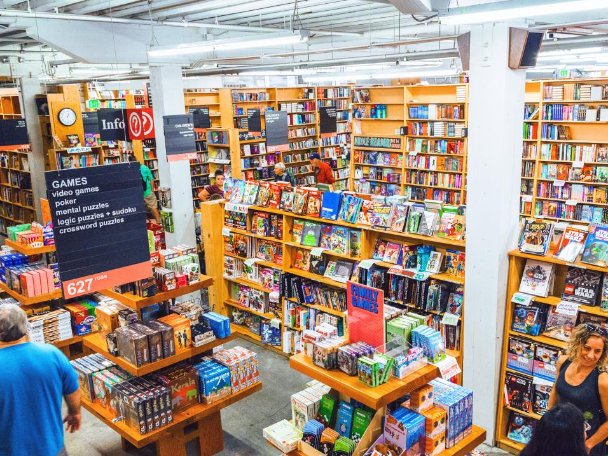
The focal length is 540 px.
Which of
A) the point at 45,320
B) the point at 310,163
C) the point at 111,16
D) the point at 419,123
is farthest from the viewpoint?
the point at 310,163

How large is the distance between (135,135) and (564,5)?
678 centimetres

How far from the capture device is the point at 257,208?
22.1 feet

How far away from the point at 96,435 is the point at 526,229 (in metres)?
4.46

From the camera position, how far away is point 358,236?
5.84 metres

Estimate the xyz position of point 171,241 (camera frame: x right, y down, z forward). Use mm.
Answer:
(-2216, 223, 9031)

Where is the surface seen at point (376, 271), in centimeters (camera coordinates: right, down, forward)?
(75, 45, 561)

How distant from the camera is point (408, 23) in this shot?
37.1 feet

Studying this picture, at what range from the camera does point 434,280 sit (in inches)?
212

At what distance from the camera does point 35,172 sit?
11.3 m

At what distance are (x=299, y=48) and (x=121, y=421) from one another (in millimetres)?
10672

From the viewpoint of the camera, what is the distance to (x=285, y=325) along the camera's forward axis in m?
6.78

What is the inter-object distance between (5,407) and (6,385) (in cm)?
14

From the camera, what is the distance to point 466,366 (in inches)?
199

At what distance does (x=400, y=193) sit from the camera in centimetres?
1153

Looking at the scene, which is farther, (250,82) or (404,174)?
(250,82)

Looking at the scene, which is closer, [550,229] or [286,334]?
[550,229]

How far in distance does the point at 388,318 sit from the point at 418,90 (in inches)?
334

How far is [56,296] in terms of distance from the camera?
5.98 meters

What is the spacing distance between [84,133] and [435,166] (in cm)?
713

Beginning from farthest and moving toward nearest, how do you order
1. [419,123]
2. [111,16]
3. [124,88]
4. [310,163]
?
[124,88] → [310,163] → [419,123] → [111,16]

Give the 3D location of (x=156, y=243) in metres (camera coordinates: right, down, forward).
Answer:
(-2.26, 0.23, 8.29)

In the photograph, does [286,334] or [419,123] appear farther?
[419,123]
